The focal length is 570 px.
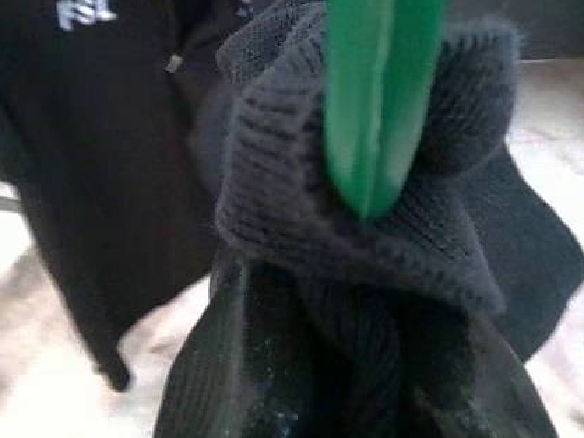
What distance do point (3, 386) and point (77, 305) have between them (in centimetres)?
35.1

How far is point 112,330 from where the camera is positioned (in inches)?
28.15

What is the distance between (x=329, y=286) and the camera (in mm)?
63

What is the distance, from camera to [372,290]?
64 mm

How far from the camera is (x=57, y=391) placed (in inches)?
33.92

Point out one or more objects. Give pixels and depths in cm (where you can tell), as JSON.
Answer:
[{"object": "green hanger", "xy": [386, 16]}, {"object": "garment", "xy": [370, 279], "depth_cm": 6.2}]

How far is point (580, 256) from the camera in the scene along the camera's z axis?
0.364 ft

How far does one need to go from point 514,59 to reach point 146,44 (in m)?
0.46

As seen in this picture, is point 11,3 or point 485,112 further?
point 11,3

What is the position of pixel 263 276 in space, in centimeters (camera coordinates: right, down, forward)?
(-0.3, 0.7, 6.6)

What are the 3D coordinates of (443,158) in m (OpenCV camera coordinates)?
(0.017, -0.007, 0.064)

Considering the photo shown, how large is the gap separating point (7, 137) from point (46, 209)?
9.1 cm

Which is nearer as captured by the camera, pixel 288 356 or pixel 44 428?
pixel 288 356

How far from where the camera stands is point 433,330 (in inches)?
2.50

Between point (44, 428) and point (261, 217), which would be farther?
point (44, 428)

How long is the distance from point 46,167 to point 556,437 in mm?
493

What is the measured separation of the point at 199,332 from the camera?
0.229 ft

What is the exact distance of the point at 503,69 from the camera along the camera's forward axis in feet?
0.20
